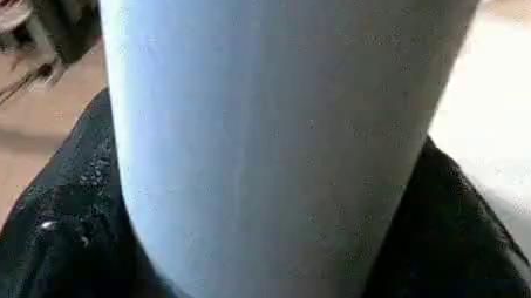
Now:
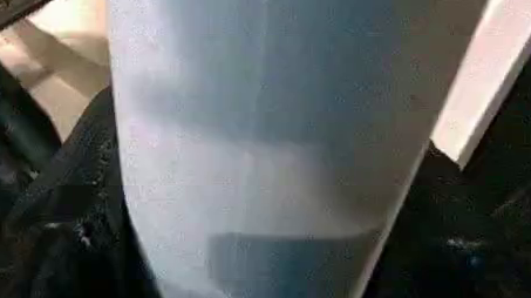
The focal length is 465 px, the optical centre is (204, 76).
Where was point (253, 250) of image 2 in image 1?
moved
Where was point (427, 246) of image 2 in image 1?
on the gripper
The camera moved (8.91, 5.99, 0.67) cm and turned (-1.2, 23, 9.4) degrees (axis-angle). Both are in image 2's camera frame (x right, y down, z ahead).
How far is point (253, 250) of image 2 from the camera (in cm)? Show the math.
Same point in image 1: it moved, so can't triangulate
Depth by eye ≈ 6.0 cm
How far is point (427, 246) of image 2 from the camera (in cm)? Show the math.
Same point in image 1: it moves with the camera, so can't triangulate
Depth by eye ≈ 6.2 cm
